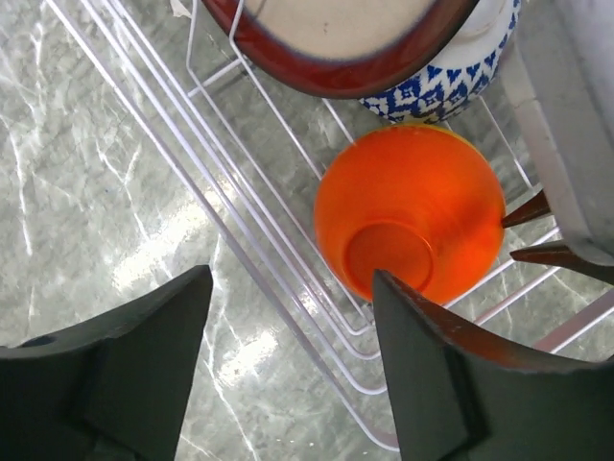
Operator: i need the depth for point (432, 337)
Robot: 8.1 cm
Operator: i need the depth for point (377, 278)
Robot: 14.2 cm
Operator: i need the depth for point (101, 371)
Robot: 7.0 cm
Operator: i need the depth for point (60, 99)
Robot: 24.9 cm
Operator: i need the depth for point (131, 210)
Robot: 26.2 cm
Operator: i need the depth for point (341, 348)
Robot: 28.7 cm
